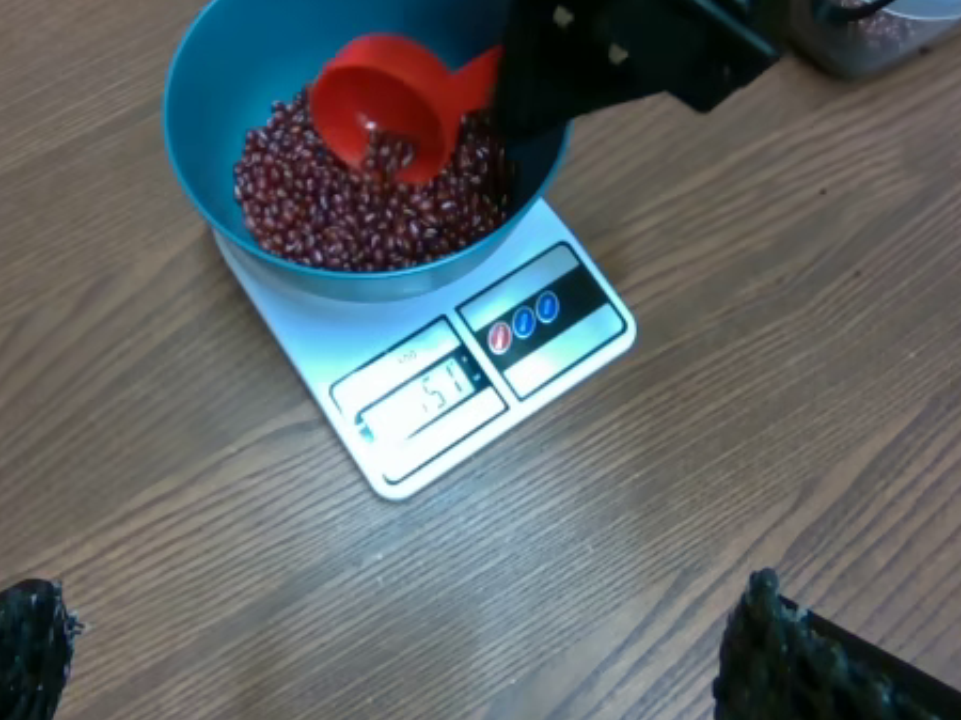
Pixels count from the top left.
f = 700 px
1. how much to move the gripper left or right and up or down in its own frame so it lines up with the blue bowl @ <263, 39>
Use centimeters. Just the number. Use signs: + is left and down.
+6.7, -7.1
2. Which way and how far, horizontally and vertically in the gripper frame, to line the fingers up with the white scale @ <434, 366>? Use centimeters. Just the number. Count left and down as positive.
-1.4, +7.0
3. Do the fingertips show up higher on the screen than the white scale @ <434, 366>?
no
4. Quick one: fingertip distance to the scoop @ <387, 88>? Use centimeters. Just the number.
23.7
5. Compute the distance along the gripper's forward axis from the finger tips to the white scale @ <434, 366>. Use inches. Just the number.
9.1
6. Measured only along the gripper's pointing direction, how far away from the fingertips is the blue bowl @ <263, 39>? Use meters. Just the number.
0.289
